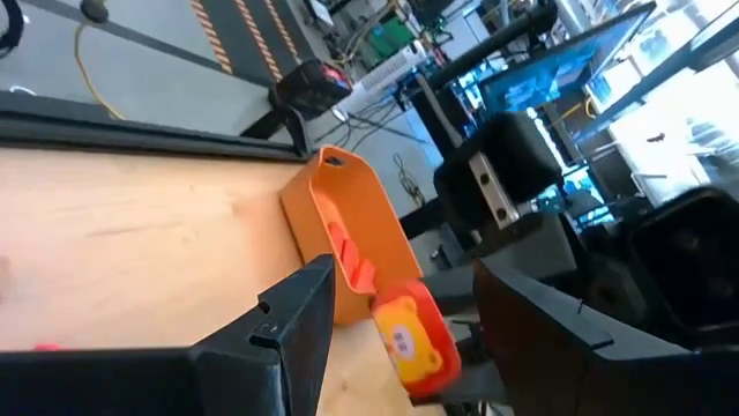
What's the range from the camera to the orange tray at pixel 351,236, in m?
approx. 0.526 metres
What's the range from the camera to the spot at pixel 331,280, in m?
approx. 0.098 metres
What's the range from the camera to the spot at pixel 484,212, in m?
approx. 0.197 metres
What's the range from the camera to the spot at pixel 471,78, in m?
approx. 1.098 metres
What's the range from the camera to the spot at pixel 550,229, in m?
approx. 0.152 metres
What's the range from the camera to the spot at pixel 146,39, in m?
approx. 1.701 metres
